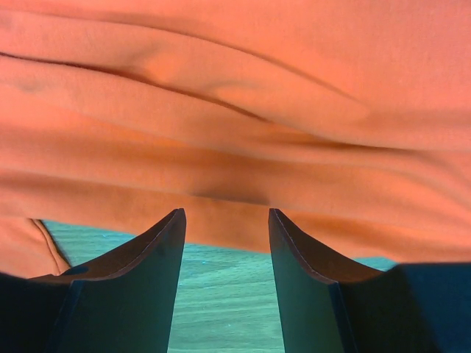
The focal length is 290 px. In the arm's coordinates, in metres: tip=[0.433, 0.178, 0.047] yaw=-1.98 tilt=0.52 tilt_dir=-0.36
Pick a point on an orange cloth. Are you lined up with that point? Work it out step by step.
Orange cloth: pixel (322, 112)
Where the gripper would land: (228, 193)
Gap right in the picture ≈ 0.053 m
Gap up in the picture ≈ 0.049 m
Picture right, in the arm's axes = (cos(yaw), sin(yaw)) = (cos(-1.98), sin(-1.98)) = (-0.398, -0.917)
Picture up, in the arm's axes = (-sin(yaw), cos(yaw)) = (0.917, -0.398)
Move = gap right * picture right + gap up * picture up = 0.053 * (-0.398, -0.917) + 0.049 * (0.917, -0.398) = (0.024, -0.068) m
New position = tip + move = (0.433, 0.178) + (0.024, -0.068) = (0.457, 0.110) m
Length of the move = sqrt(0.024^2 + (-0.068)^2) = 0.072 m
Lined up (within 0.02 m)? 0.072 >= 0.02, so no
